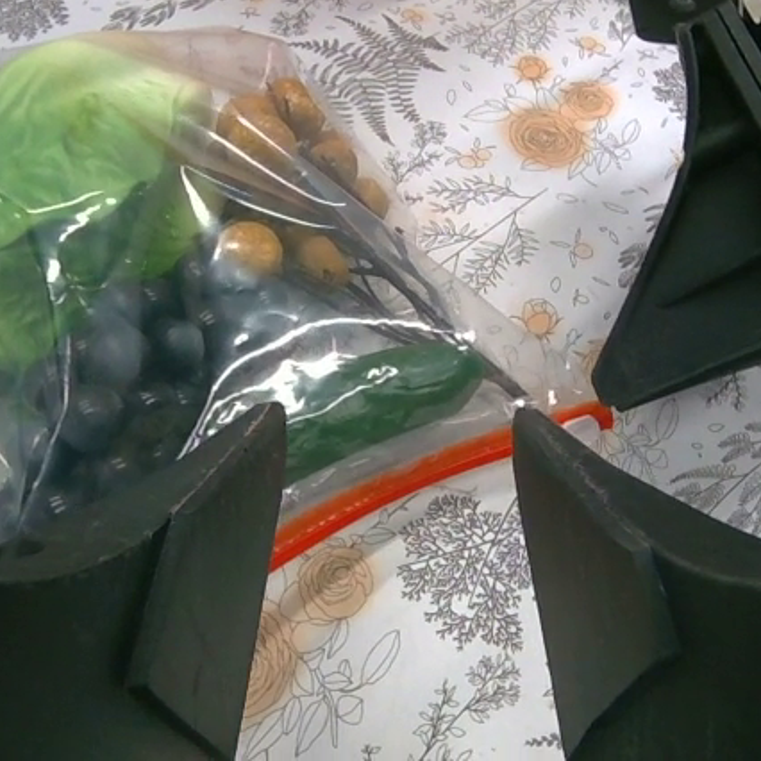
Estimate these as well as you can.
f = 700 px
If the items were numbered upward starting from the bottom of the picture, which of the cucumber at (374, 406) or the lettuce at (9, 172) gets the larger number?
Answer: The lettuce.
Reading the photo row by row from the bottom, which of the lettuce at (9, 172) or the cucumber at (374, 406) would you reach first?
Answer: The cucumber.
